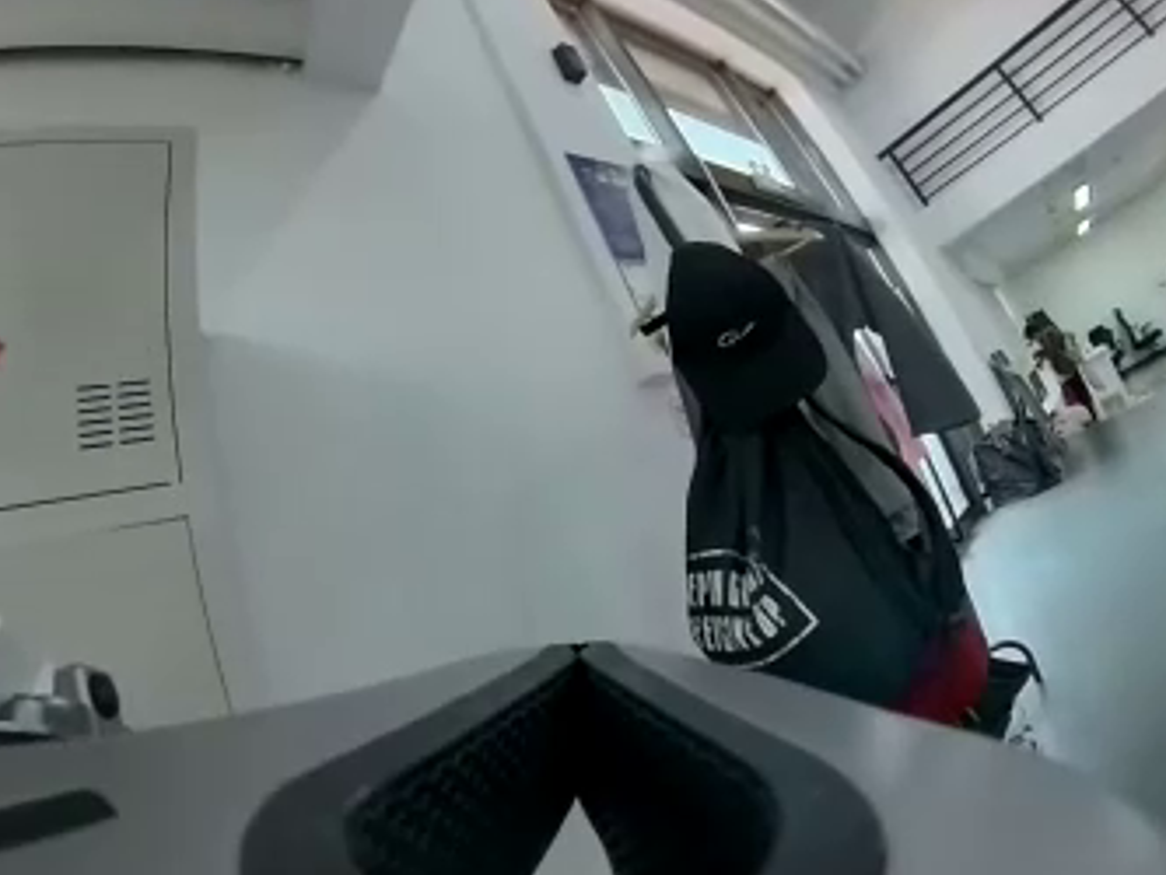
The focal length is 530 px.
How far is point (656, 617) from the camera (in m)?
1.109
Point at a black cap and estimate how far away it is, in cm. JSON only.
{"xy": [747, 355], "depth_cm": 62.9}
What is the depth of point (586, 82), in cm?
204.6
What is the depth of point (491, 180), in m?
1.479
